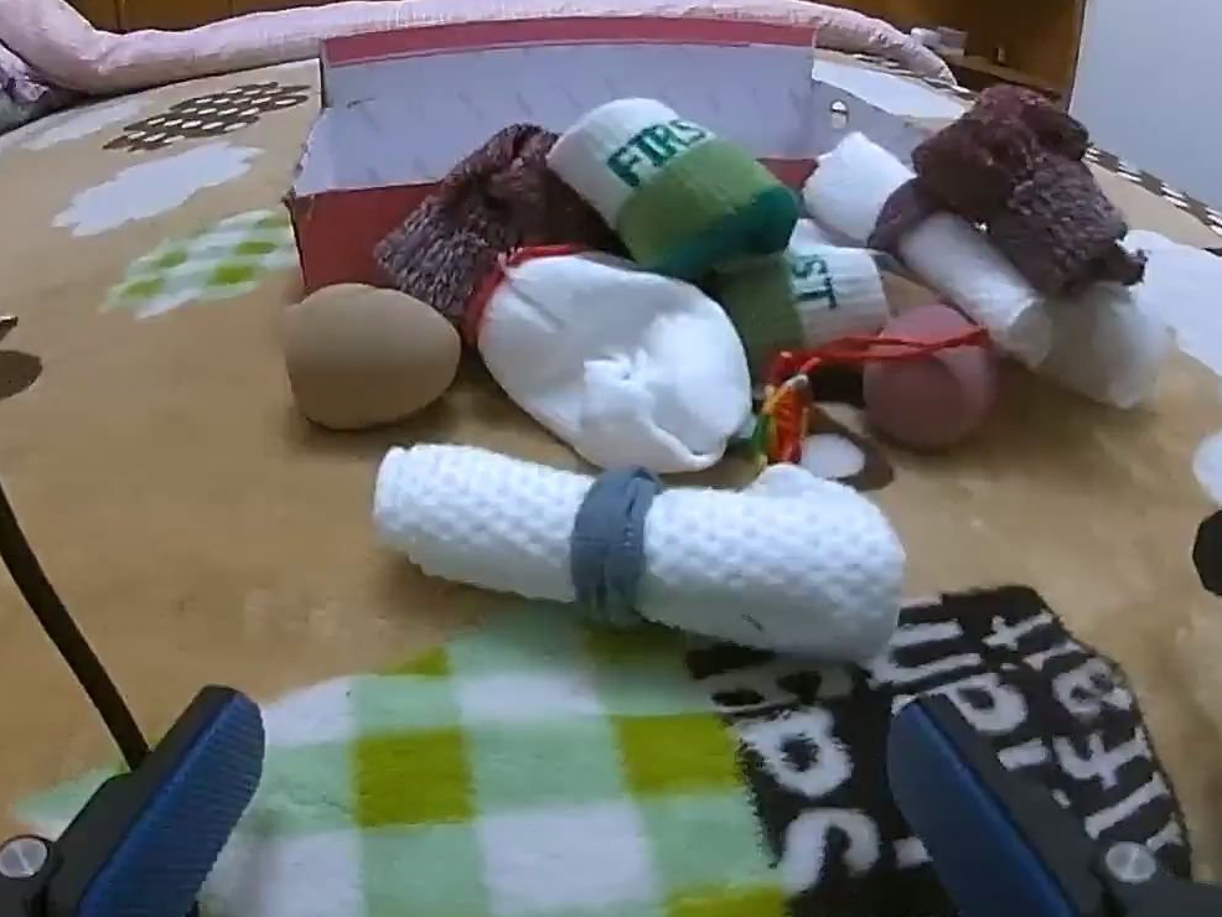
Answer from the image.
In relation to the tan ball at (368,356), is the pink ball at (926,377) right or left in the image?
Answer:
Right.
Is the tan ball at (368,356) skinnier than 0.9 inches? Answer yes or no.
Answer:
No.
